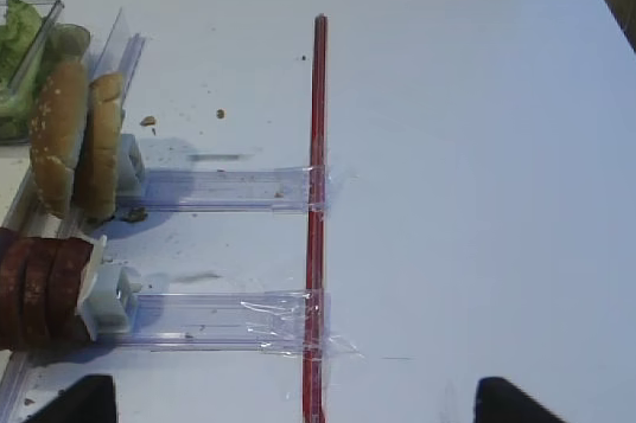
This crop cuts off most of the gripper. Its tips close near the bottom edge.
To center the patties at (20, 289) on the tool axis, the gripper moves 14 cm left and 5 cm down.
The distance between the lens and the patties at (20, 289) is 29 cm.
